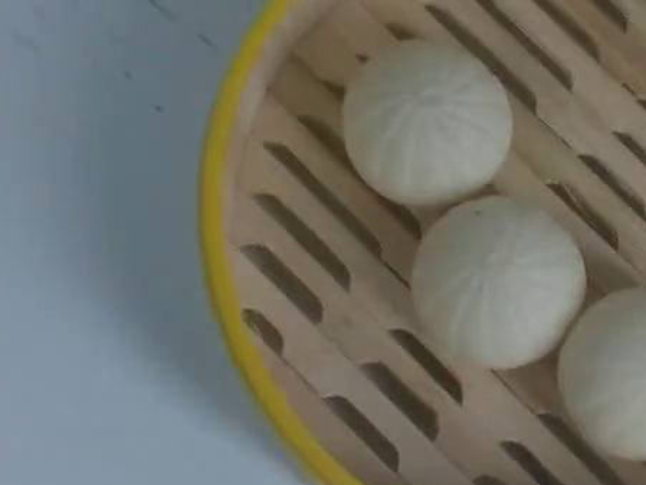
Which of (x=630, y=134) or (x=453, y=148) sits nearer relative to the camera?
(x=453, y=148)

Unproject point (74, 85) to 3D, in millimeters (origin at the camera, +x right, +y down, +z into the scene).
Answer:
(-86, -56, 486)

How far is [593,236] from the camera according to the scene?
0.410 meters

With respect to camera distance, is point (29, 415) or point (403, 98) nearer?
point (403, 98)

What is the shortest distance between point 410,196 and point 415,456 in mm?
78

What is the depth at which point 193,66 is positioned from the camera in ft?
1.579

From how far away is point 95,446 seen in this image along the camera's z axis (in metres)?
0.449

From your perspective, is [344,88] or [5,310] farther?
[5,310]

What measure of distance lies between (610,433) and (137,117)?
0.209 m

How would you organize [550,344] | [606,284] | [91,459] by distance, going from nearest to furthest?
1. [550,344]
2. [606,284]
3. [91,459]

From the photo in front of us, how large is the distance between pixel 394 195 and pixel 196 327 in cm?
9.6

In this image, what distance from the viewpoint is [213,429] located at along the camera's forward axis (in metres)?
0.444

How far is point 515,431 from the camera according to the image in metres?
0.395

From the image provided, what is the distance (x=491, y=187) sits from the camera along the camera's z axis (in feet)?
1.353

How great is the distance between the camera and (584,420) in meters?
0.369

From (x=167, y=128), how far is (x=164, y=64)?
25 millimetres

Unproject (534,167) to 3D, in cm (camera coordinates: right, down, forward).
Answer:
(6.7, -2.4, 41.7)

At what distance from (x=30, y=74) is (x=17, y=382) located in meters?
0.110

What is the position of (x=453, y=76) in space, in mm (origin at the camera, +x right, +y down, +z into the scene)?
(39, -50, 392)

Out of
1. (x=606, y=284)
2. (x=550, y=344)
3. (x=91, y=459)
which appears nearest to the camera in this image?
(x=550, y=344)

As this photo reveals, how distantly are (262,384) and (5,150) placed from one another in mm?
158

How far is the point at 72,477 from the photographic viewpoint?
447mm

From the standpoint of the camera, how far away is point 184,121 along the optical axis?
47.6 centimetres
